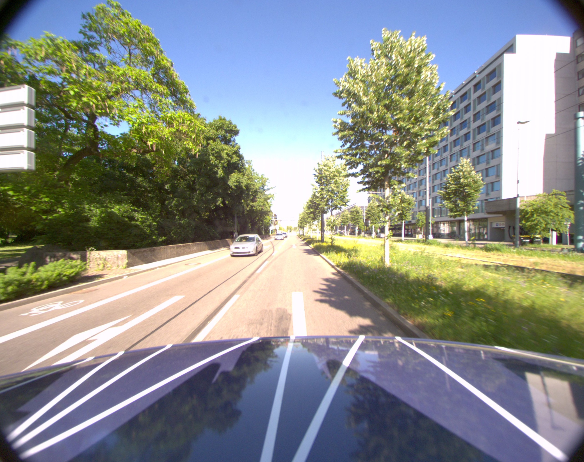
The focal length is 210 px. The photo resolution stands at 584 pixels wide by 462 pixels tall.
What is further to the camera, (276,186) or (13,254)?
(276,186)

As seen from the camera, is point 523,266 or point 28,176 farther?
point 523,266

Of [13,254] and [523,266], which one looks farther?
[13,254]

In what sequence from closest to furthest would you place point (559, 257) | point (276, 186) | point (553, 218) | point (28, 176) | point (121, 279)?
point (28, 176), point (121, 279), point (559, 257), point (553, 218), point (276, 186)

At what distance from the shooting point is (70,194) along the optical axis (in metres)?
11.3

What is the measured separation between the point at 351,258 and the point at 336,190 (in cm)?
748

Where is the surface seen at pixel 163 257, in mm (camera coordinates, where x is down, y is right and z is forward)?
(1358, -7327, 11584)

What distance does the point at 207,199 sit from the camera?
730 inches

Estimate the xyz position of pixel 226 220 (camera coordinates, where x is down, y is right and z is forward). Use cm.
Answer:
(-171, -864, 2672)

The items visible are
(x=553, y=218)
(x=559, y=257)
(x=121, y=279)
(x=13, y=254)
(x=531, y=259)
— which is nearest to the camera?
(x=121, y=279)

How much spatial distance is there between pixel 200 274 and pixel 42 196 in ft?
29.9

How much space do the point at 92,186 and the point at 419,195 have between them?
216 ft

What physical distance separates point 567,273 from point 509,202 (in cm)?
3290

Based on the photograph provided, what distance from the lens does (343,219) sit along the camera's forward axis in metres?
56.4

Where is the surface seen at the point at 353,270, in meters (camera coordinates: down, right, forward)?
(1.32, 2.14, 7.23)

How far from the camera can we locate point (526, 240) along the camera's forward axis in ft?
81.6

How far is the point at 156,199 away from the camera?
18.3 metres

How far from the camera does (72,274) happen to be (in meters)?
6.38

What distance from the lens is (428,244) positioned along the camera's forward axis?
63.4 ft

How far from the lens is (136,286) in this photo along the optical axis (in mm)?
6895

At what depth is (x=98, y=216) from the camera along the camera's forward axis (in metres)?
9.54

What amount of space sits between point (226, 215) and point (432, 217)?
50.5 m

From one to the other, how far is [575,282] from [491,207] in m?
36.4
